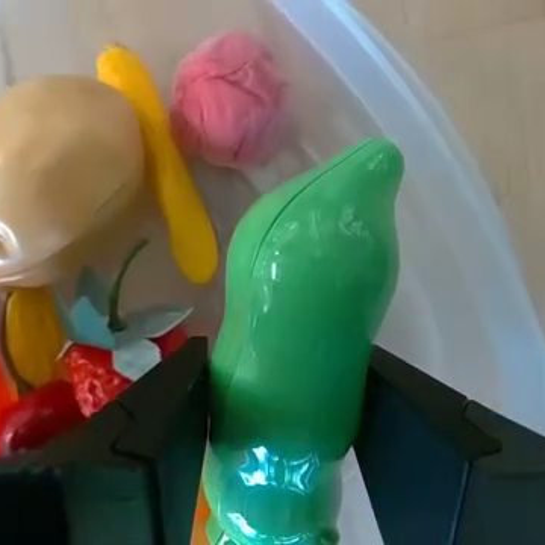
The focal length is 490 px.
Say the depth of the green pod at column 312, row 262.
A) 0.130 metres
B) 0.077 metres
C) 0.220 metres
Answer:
B
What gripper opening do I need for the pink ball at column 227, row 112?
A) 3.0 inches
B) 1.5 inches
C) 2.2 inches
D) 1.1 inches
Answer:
D
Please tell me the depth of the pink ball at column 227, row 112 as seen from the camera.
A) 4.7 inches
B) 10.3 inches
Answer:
A
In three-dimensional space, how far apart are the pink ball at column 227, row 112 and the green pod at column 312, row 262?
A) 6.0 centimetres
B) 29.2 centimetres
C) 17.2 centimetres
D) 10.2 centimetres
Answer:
A
